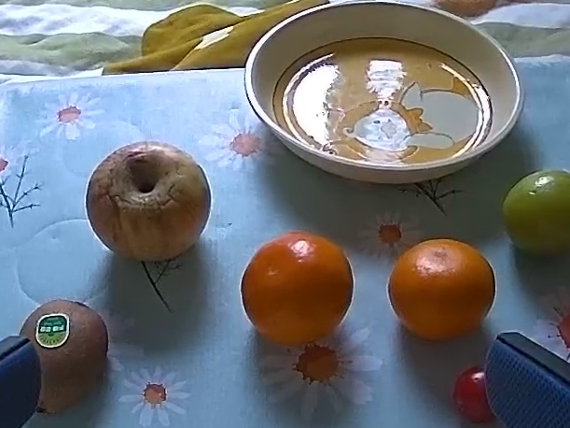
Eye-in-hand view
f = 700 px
Looking from the bottom of the picture upward, is the kiwi seen earlier than the wrinkled apple?

Yes.

Is the wrinkled apple lost if only the left half of the frame is kept?

No.

Bucketing x into two bins where bin 0 is the right half, which does the wrinkled apple fall in, column 0 or column 1?

Column 1.

Which side, left or right, should the arm veer to avoid clipping the kiwi?

Right.

